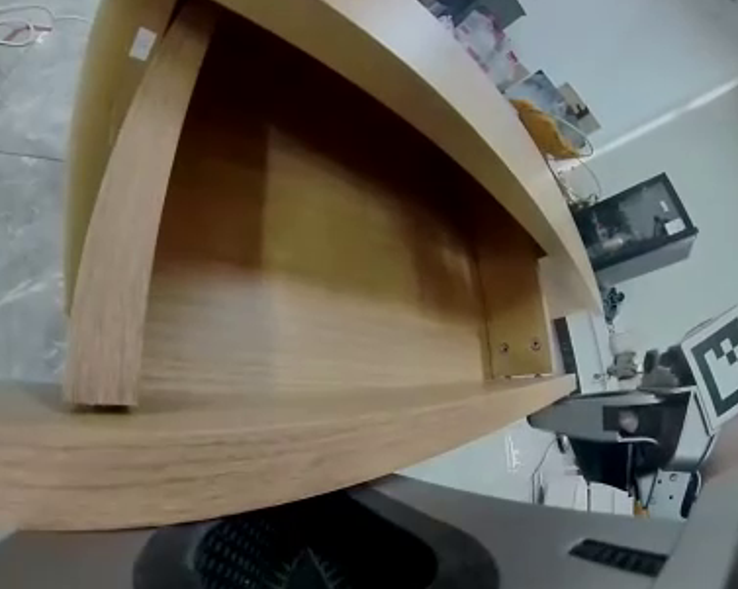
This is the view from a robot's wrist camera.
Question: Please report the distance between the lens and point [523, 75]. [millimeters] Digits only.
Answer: 2593

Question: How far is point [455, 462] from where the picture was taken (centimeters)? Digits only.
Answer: 82.9

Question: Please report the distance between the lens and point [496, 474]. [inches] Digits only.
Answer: 39.0

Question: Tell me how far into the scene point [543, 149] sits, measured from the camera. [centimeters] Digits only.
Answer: 175.6

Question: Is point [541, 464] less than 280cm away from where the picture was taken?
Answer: Yep.

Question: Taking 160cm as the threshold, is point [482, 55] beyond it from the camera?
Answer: Yep.

